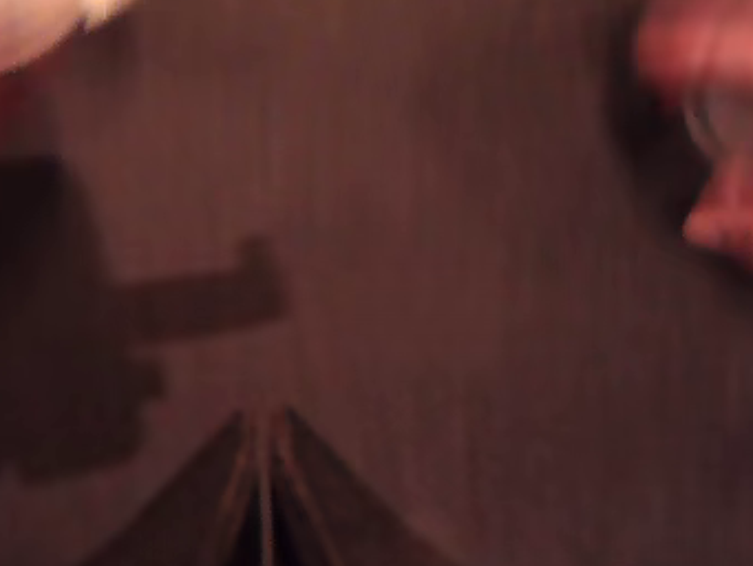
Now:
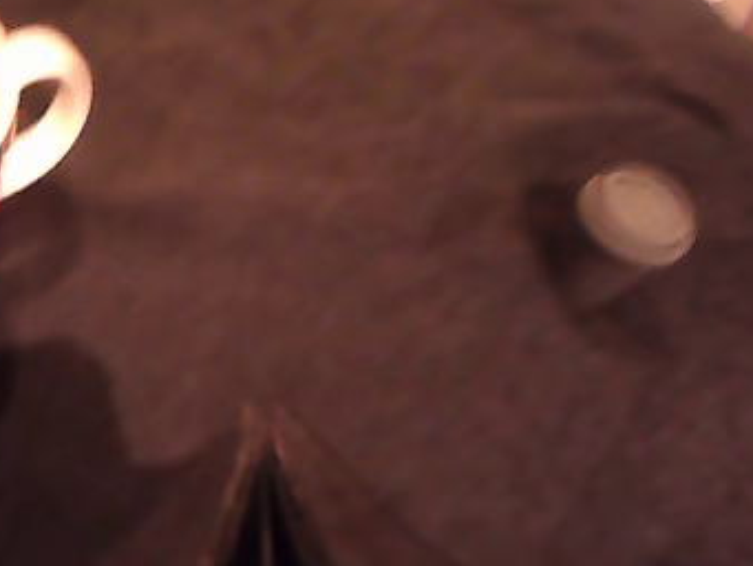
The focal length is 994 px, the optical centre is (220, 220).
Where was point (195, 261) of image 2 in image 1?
[256, 120]
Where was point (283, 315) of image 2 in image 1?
[348, 190]
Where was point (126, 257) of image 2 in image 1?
[181, 107]
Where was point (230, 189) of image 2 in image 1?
[299, 37]
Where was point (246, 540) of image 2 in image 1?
on the gripper
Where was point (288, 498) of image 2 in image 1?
on the gripper
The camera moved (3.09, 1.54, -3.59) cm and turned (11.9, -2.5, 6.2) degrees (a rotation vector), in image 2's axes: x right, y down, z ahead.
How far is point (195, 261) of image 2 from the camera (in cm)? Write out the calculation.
Match in image 1: (256, 120)
Lens distortion: small
Without the rotation = (256, 120) rotated by (-11.9, 2.5, -6.2) degrees = (300, 321)
Parallax in x = 300 - 195 = 105 px
Pixels from centre = 300 - 220 = 80 px
Depth = (focal length * move right - pixels from centre * move ahead) / parallax = (994 * 3.09 - 80 * (-3.59)) / 105 = (3071.46 - (-287.2)) / 105 = 3358.66 / 105 = 32.0 cm
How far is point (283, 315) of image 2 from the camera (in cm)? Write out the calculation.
Match in image 1: (348, 190)
Lens distortion: small
Without the rotation = (348, 190) rotated by (-11.9, 2.5, -6.2) degrees = (402, 382)
Parallax in x = 402 - 283 = 119 px
Pixels from centre = 402 - 220 = 182 px
Depth = (focal length * move right - pixels from centre * move ahead) / parallax = (994 * 3.09 - 182 * (-3.59)) / 119 = (3071.46 - (-653.38)) / 119 = 3724.84 / 119 = 31.3 cm
